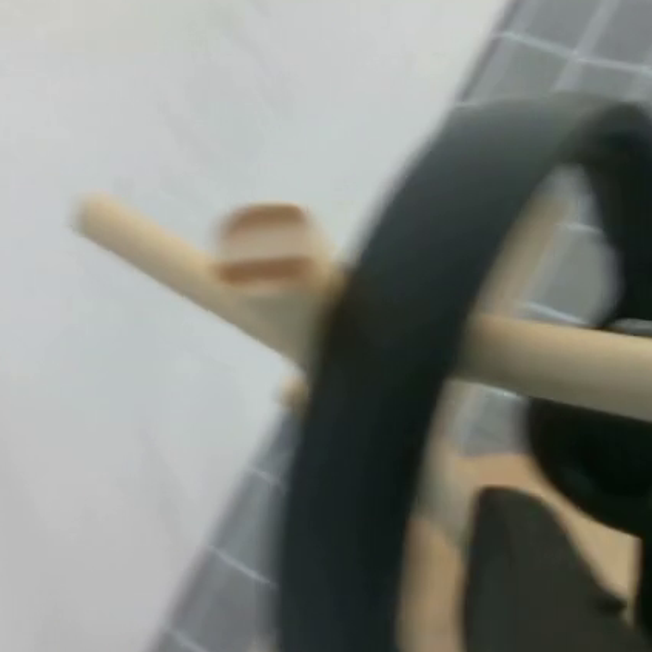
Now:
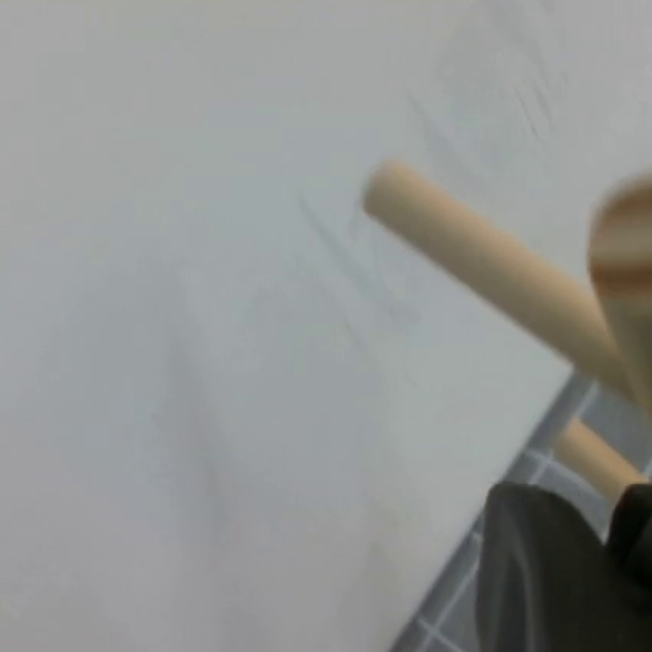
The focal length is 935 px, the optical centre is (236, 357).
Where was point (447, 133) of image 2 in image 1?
[200, 122]
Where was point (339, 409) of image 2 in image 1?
[120, 368]
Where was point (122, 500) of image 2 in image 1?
out of view
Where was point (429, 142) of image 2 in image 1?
[184, 130]
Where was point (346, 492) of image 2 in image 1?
[131, 443]
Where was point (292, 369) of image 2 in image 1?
[73, 334]
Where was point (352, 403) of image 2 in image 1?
[132, 362]
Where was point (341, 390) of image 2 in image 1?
[121, 352]
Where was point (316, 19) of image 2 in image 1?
[73, 22]
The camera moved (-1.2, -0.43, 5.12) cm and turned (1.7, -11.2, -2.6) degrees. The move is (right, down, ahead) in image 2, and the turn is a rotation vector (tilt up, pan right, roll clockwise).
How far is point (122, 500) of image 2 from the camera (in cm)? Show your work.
Same point in image 1: out of view, so can't triangulate
Depth by eye ≈ 35.4 cm
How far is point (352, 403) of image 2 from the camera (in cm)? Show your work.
Same point in image 1: (132, 362)
Lens distortion: small
With the camera's turn undone = (132, 362) rotated by (-1.7, 11.2, 2.6) degrees = (315, 389)
Shift in x = 315 − 352 = -37 px
Pixels from centre = 315 − 236 = 79 px
Depth = (focal length × move right − pixels from centre × move ahead) ÷ shift = (935 × (-1.2) − 79 × 5.12) ÷ (-37) = (-1122 − 404.48) ÷ (-37) = -1526.48 ÷ (-37) = 41.3 cm
